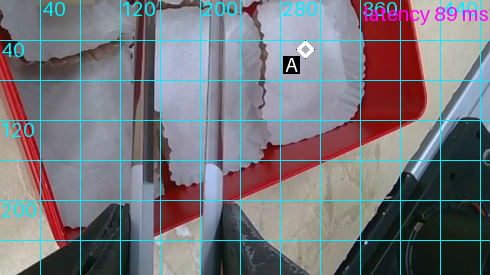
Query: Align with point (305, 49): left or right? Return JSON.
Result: {"result": "right"}
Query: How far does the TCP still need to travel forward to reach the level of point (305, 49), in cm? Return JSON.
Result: {"result_cm": 13.8}
